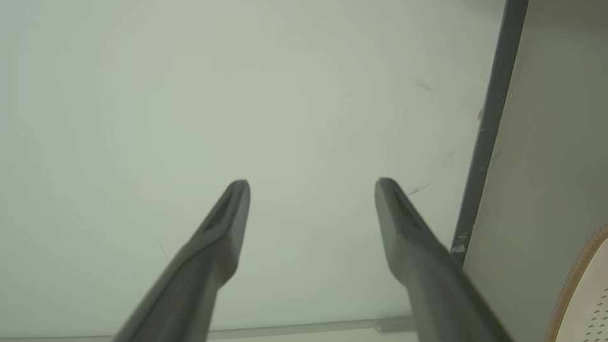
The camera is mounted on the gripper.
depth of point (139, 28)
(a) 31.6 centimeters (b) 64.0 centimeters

(b) 64.0 centimeters

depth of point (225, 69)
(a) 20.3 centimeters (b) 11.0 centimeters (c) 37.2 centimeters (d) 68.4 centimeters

(d) 68.4 centimeters

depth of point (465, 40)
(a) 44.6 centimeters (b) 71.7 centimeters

(b) 71.7 centimeters

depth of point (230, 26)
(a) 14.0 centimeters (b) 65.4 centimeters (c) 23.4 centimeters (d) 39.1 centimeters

(b) 65.4 centimeters

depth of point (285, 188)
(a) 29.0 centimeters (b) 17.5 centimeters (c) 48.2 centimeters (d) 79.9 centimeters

(d) 79.9 centimeters

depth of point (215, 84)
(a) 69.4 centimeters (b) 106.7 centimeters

(a) 69.4 centimeters

